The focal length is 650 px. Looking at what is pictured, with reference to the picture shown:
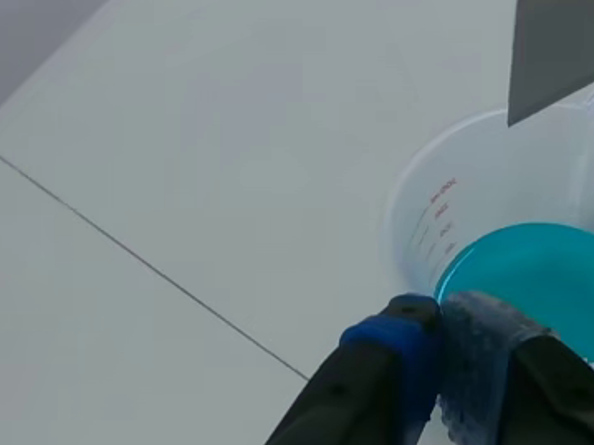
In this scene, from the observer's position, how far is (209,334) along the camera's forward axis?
1.009ft

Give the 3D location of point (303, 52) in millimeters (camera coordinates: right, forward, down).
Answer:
(5, 385, -96)

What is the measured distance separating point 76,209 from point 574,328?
0.885 ft

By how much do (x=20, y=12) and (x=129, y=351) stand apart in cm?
28.3

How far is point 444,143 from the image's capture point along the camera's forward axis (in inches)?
8.73

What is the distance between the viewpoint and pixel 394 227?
22.1cm

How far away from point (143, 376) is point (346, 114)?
167 mm

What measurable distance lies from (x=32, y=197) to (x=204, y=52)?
0.130 meters

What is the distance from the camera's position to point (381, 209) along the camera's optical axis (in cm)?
31.3

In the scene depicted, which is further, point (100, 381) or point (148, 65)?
point (148, 65)

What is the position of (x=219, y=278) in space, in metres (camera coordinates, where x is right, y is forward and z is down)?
(-0.037, 0.322, 0.028)

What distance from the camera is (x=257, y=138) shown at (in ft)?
1.187

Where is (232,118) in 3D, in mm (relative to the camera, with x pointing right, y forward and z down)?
(-34, 376, -57)

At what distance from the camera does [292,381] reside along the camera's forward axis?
281mm

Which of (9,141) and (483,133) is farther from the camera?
(9,141)

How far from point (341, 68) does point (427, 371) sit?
0.278 meters

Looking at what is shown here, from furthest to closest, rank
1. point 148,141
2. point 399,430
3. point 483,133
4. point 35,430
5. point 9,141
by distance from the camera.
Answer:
1. point 9,141
2. point 148,141
3. point 35,430
4. point 483,133
5. point 399,430

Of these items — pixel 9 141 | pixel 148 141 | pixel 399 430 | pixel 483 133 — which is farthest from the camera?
pixel 9 141

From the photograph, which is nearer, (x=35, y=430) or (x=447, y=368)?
(x=447, y=368)

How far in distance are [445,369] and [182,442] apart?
192mm

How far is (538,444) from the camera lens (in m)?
0.087

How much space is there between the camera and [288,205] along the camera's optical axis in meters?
0.332

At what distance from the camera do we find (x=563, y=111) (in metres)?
0.216
